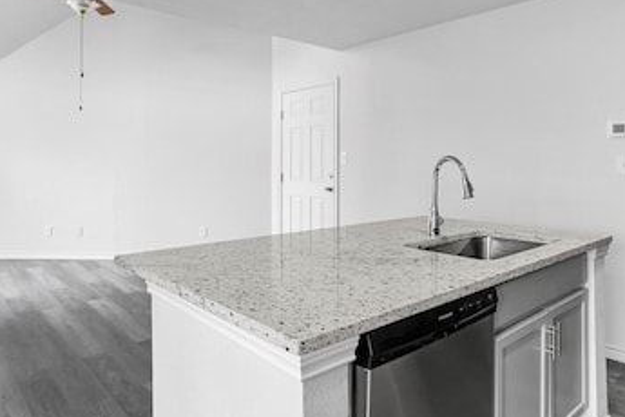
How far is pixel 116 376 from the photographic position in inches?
116

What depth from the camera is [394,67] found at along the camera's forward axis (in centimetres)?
420

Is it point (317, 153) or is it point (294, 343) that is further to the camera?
point (317, 153)

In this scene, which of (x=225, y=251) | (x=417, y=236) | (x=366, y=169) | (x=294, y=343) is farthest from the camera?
(x=366, y=169)

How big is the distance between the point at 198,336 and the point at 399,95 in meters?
3.28

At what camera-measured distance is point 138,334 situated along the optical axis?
11.7ft

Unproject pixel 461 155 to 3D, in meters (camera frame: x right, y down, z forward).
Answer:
(1.16, -0.44, 3.76)

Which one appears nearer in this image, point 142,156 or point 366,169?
point 366,169

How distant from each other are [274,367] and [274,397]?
7cm

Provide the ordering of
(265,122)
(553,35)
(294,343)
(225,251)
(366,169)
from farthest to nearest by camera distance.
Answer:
(265,122), (366,169), (553,35), (225,251), (294,343)

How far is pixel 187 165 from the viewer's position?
6046 millimetres

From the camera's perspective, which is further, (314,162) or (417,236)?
(314,162)

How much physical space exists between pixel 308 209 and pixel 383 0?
2622 mm

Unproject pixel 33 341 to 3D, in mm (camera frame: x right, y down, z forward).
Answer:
(-1941, 904, 3492)

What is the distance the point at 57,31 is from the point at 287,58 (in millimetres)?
2963

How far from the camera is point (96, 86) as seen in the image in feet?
19.5

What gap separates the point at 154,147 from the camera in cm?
598

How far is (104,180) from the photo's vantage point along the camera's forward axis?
6035mm

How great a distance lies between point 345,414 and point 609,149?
2.68m

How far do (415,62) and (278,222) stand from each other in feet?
8.52

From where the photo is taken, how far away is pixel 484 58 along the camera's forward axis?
354 centimetres

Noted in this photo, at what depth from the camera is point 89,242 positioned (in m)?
6.10

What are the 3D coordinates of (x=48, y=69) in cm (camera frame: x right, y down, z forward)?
(-327, -173, 586)
